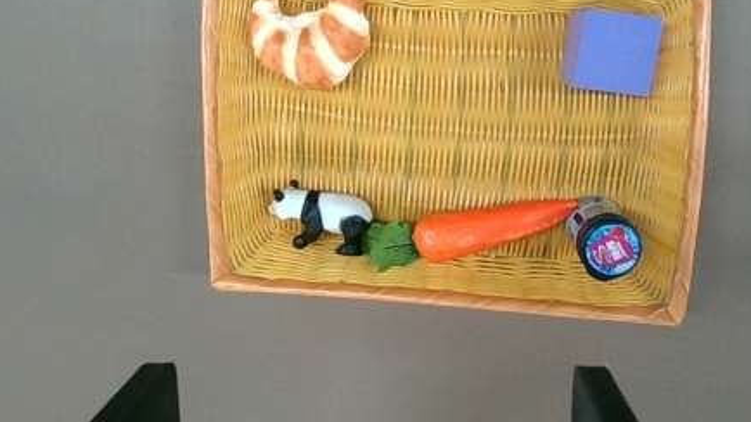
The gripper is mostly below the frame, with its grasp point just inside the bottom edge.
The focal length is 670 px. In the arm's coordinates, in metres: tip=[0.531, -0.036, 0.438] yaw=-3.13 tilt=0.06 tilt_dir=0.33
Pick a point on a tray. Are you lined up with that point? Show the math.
Tray: at (231, 128)
Where the gripper would land: (435, 170)
Error right in the image ≈ -0.170 m
Error up in the image ≈ 0.043 m
Image right, in the arm's axes = (cos(yaw), sin(yaw)) = (cos(-3.13), sin(-3.13)) = (-1.000, -0.012)
Image up, in the arm's axes = (-sin(yaw), cos(yaw)) = (0.012, -1.000)
Move = error right × image right + error up × image up = -0.170 × (-1.000, -0.012) + 0.043 × (0.012, -1.000) = (0.171, -0.041) m
Target = tip + move = (0.531, -0.036) + (0.171, -0.041) = (0.702, -0.077) m
Length of the move = √(0.171² + (-0.041)²) = 0.176 m
Lined up (within 0.02 m)? 0.176 ≥ 0.02, so no
